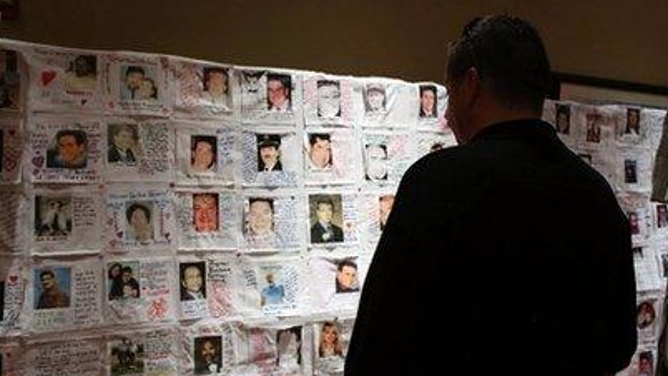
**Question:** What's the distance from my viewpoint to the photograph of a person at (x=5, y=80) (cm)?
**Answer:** About 281.8 cm.

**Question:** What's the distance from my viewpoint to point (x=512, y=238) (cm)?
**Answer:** About 213.0 cm.

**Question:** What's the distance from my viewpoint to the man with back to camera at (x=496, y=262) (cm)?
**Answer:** About 211.5 cm.

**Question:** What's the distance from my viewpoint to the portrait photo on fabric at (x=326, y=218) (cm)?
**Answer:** About 332.1 cm.

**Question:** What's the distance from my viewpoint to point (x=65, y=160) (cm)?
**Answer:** About 289.8 cm.

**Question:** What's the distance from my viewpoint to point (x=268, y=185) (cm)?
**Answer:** About 322.1 cm.

